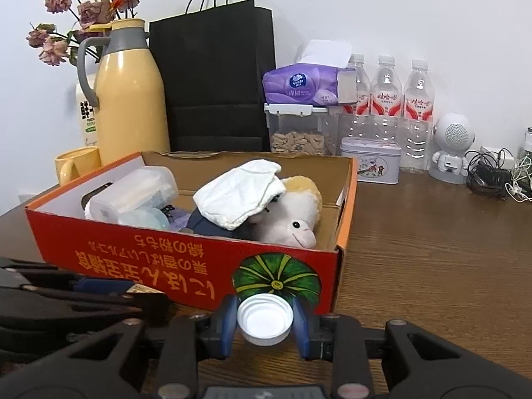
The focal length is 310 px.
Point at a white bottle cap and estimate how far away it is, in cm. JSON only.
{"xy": [265, 319], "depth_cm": 13.2}
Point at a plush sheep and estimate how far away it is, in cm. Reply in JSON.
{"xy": [293, 217], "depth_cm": 27.1}
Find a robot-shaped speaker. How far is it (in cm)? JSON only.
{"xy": [451, 151], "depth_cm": 49.6}
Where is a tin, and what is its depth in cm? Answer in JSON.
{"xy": [373, 165], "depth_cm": 48.3}
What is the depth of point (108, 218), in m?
0.294
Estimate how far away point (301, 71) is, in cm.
44.7
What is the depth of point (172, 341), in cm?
7.7
